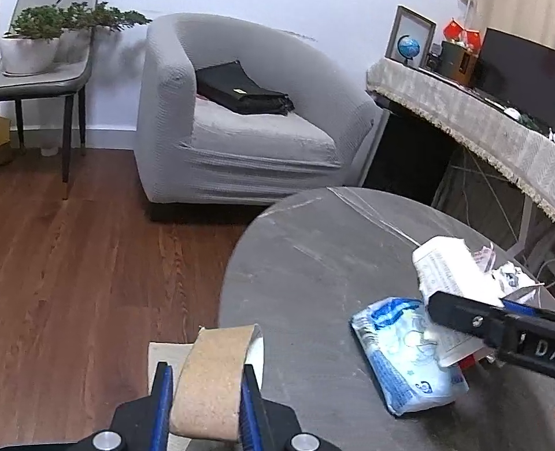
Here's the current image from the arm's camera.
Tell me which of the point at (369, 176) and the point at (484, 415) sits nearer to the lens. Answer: The point at (484, 415).
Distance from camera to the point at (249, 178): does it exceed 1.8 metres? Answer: No.
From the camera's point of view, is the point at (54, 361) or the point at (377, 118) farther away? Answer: The point at (377, 118).
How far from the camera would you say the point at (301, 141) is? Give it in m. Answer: About 1.094 metres.
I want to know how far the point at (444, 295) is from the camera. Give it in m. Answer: About 0.182 metres.
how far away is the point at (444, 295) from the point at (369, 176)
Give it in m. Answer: About 1.524 metres.
